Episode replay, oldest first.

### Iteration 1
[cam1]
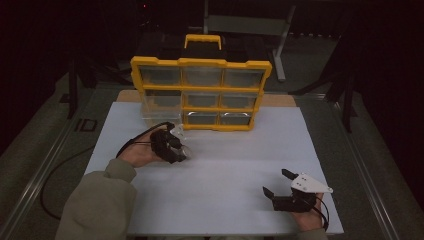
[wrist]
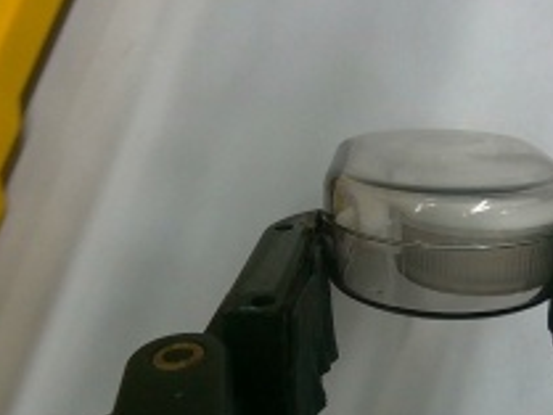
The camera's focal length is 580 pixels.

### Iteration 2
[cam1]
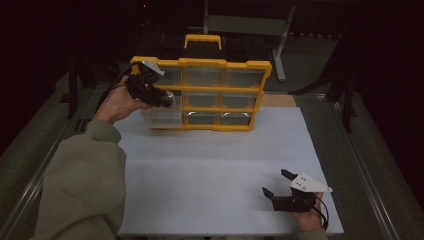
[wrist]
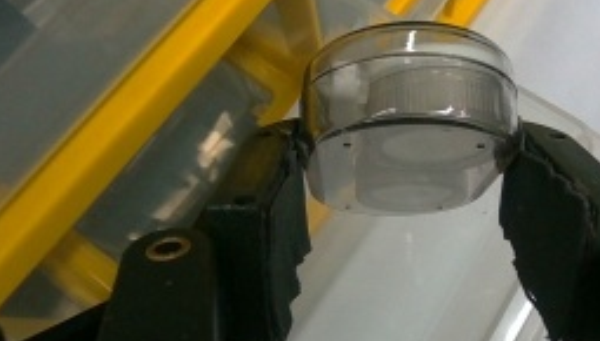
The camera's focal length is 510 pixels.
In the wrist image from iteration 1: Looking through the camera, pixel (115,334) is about 0.186m away.
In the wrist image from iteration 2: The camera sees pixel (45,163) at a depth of 0.116m.
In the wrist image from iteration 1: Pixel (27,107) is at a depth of 0.213m.
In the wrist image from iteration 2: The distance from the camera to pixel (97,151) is 0.116m.
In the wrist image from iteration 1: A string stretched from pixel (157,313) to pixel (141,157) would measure 0.051m.
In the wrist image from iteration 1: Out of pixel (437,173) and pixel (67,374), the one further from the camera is pixel (67,374).
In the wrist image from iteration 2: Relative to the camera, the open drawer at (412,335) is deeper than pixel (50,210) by 0.178m.
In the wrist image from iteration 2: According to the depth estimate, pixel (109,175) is 0.121m from the camera.
